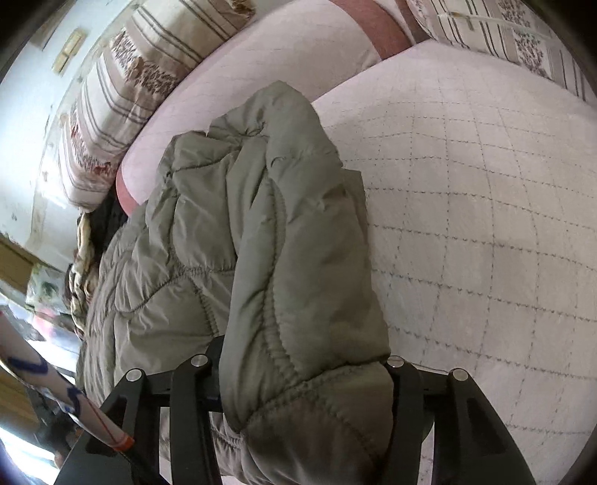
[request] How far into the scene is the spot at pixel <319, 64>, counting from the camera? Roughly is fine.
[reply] The camera is 0.33 meters from the spot at pixel <319, 64>.
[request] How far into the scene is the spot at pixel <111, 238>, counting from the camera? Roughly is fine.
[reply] The camera is 0.59 meters from the spot at pixel <111, 238>.
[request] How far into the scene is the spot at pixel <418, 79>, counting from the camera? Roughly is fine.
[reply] The camera is 0.21 meters from the spot at pixel <418, 79>.
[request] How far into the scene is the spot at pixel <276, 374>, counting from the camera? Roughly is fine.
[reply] The camera is 0.07 meters from the spot at pixel <276, 374>.
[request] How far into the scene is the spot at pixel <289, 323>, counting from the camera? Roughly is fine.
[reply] The camera is 0.08 meters from the spot at pixel <289, 323>.
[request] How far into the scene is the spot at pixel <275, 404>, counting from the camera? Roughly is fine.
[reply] The camera is 0.06 meters from the spot at pixel <275, 404>.
